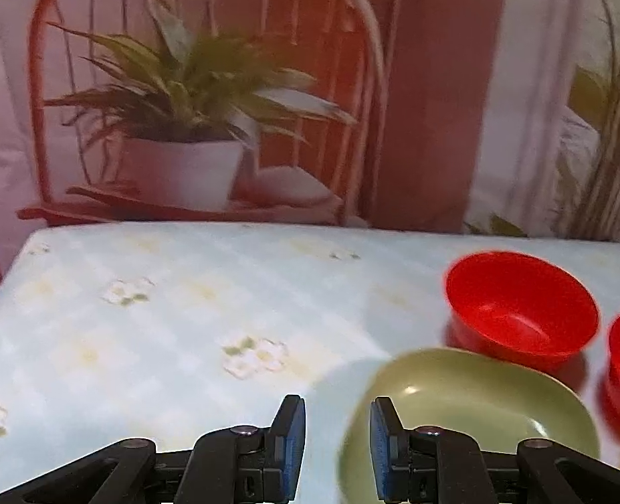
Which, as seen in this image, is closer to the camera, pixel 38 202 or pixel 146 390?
pixel 146 390

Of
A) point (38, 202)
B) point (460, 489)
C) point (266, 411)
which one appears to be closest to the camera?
point (460, 489)

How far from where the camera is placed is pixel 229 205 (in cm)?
57.5

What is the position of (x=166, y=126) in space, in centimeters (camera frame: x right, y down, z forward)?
(-15.9, -14.0, 53.1)

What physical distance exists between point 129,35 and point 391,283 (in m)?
0.373

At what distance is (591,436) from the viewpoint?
25.0 centimetres

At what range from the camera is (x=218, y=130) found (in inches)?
20.90

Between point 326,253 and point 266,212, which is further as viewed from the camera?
point 266,212

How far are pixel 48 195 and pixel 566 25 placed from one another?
2.121ft

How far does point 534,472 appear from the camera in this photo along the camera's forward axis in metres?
0.077

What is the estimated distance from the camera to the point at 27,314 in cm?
37.9

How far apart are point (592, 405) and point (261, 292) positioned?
273 mm

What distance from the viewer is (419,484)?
0.310ft

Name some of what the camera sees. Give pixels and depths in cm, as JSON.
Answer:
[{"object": "table", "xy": [143, 345], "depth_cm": 35.4}, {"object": "red bowls", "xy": [521, 312], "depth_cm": 37.0}]

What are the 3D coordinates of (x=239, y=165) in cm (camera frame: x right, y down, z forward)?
(-7.9, -9.7, 55.2)

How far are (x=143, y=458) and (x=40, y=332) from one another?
0.332 m

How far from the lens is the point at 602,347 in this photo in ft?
1.163

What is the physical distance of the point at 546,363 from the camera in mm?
289
